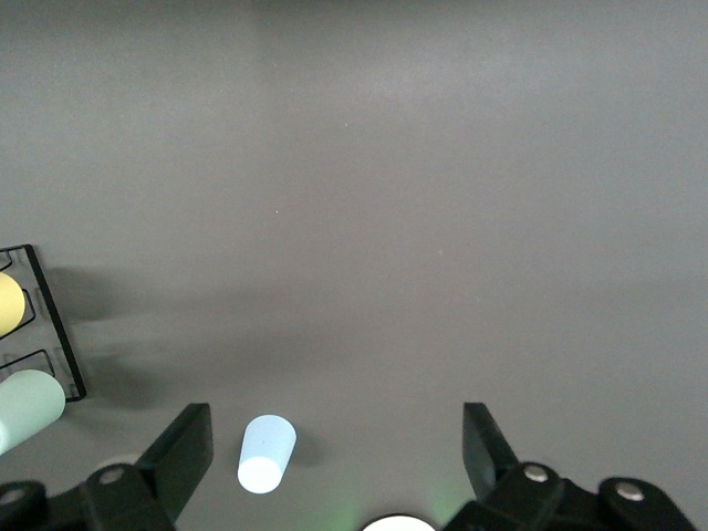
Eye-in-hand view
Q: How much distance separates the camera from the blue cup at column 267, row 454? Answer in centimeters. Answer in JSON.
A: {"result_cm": 56.1}
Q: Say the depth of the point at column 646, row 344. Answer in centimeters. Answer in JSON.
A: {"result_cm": 61.9}
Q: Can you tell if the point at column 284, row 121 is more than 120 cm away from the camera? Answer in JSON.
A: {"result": false}
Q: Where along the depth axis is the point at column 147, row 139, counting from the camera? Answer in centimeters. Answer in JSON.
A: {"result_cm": 52.4}
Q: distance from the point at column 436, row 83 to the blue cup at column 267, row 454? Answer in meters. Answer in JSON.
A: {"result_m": 0.518}
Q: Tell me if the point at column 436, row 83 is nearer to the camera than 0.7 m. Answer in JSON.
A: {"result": true}
